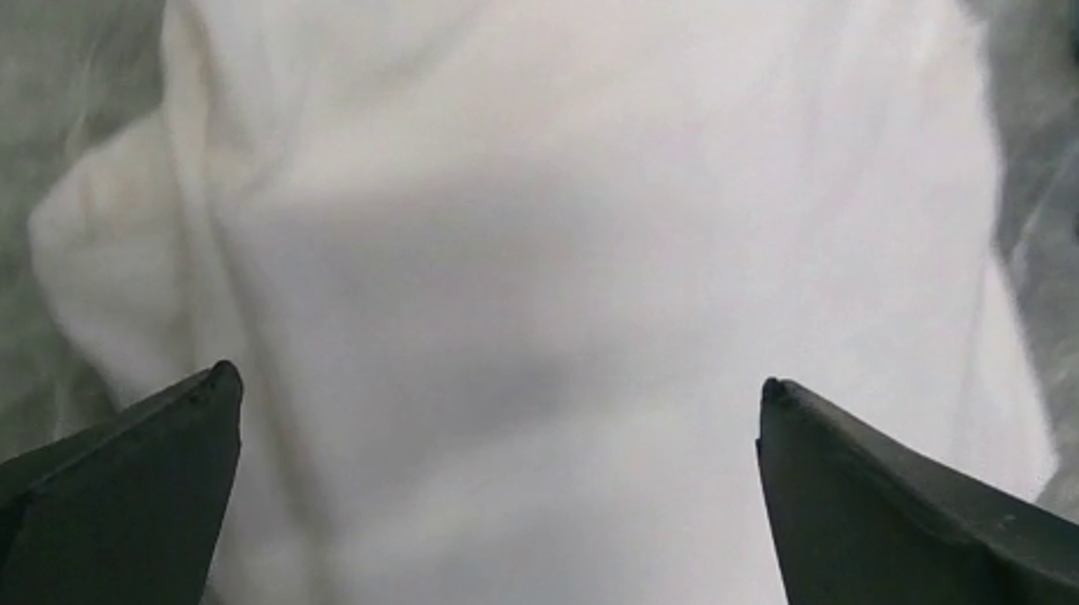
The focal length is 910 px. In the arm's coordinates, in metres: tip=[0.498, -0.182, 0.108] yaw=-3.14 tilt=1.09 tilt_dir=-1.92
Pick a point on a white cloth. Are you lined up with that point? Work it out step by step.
White cloth: pixel (507, 218)
Going straight down, the gripper lands at: (347, 389)
Error right in the image ≈ 0.038 m
Error up in the image ≈ 0.043 m
Image right, in the arm's axes = (cos(yaw), sin(yaw)) = (cos(-3.14), sin(-3.14)) = (-1.000, -0.002)
Image up, in the arm's axes = (-sin(yaw), cos(yaw)) = (0.002, -1.000)
Move = error right × image right + error up × image up = 0.038 × (-1.000, -0.002) + 0.043 × (0.002, -1.000) = (-0.038, -0.043) m
Goal = tip + move = (0.498, -0.182) + (-0.038, -0.043) = (0.460, -0.225) m
Length of the move = √((-0.038)² + (-0.043)²) = 0.057 m
Lined up (within 0.02 m)? 0.057 ≥ 0.02, so no
